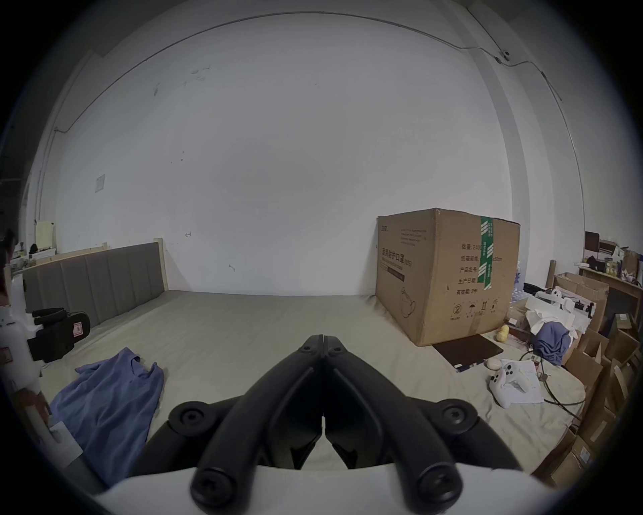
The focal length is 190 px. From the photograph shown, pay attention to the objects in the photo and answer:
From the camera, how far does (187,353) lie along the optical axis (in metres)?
0.490

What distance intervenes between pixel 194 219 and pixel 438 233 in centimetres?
134.3

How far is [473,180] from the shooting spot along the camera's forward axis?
3.543 feet

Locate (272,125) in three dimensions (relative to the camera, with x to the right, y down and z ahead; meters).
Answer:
(-0.312, -0.845, 1.000)

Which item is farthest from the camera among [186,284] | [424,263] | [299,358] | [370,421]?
[186,284]

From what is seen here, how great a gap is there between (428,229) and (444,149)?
98.4cm

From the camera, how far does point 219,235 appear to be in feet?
3.612

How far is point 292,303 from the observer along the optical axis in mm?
1009

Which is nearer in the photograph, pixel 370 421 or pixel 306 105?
pixel 370 421

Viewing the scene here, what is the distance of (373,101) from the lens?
0.981 meters

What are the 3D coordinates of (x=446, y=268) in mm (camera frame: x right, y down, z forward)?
(419, 35, 548)

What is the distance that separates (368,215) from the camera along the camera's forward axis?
1121 millimetres

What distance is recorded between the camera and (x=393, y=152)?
3.448ft

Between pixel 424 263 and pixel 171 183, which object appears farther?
pixel 171 183

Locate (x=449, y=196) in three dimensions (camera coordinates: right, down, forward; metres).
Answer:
(0.909, -0.433, 1.107)

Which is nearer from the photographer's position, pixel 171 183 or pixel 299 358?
pixel 299 358

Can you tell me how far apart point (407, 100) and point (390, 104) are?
153 millimetres

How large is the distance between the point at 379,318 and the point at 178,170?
158.1 cm

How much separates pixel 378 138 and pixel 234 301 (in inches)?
52.22

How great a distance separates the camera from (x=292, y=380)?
6.8cm

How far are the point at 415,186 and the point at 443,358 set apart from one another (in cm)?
102.3

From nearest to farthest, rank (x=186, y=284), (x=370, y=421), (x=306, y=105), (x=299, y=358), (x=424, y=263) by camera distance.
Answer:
1. (x=370, y=421)
2. (x=299, y=358)
3. (x=424, y=263)
4. (x=306, y=105)
5. (x=186, y=284)

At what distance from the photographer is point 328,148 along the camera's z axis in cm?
104.2
